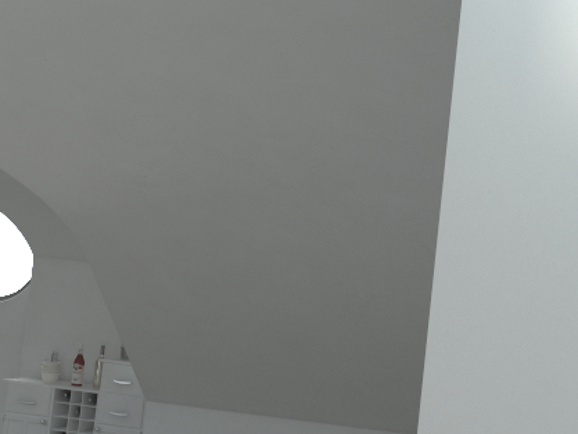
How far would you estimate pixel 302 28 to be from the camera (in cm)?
587

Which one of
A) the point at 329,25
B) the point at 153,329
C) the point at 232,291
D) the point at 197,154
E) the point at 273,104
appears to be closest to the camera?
the point at 329,25

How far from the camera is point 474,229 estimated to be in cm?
335

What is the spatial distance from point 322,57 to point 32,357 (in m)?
4.95

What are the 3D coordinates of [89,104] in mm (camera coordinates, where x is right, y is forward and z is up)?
(-1063, 6662, 600)

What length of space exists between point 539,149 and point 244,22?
2.86m

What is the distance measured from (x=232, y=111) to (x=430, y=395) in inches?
131

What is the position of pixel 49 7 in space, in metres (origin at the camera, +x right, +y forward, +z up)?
(-1.18, 6.19, 1.04)

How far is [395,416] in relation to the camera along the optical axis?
830 cm

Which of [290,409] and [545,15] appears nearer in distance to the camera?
[545,15]

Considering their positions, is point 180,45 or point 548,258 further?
point 180,45

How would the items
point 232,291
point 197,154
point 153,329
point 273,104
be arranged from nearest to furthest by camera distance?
point 273,104 → point 197,154 → point 232,291 → point 153,329

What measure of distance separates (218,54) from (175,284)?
205 cm

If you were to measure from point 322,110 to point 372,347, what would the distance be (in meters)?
2.05

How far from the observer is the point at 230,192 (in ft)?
22.7

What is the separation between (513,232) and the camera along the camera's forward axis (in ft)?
10.9

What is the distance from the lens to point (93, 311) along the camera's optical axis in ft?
32.4

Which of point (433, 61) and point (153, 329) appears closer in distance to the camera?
point (433, 61)

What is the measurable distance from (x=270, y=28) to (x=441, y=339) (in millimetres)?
2901

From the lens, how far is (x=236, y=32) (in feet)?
19.7

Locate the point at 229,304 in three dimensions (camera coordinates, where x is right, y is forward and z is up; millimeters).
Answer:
(-372, 7761, -550)

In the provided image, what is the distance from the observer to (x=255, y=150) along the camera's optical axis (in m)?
6.61

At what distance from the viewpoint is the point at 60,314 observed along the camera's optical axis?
9.95 meters
